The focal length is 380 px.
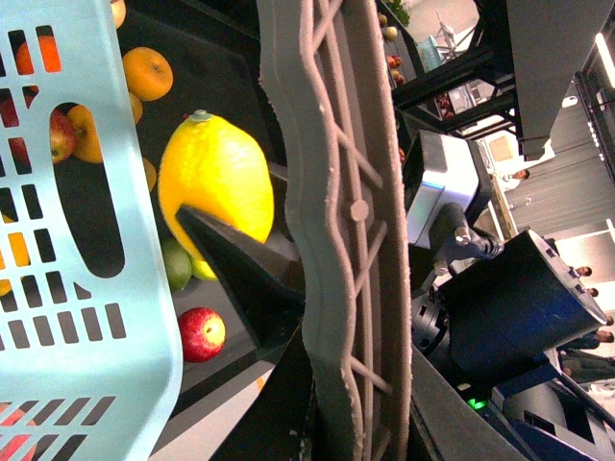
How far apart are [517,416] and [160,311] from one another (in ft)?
0.604

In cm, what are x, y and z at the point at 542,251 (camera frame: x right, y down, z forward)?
(10.1, 0.7, 16.2)

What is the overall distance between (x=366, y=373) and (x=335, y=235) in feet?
0.080

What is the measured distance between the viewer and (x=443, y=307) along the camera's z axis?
18.7 centimetres

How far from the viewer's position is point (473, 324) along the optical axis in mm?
176

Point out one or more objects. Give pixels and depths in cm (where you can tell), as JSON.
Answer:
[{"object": "basket wall", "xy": [87, 241]}, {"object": "lemon", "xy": [213, 173], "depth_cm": 15.8}, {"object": "handle", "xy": [336, 241], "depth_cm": 6.1}]

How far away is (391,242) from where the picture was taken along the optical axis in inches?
2.64

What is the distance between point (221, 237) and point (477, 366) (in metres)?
0.131

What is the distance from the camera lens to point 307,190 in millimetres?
63

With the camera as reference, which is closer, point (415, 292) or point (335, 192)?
point (335, 192)

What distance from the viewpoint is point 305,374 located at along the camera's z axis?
0.234ft

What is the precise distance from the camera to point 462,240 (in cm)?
14.4

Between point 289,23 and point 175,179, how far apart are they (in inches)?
4.69

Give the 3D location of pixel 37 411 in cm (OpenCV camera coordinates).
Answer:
(-15.2, 10.0, 21.4)

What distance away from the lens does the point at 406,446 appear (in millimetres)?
66

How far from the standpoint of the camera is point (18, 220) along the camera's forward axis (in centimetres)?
22.4

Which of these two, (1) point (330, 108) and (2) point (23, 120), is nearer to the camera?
(1) point (330, 108)

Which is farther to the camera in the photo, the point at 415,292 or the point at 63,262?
the point at 63,262
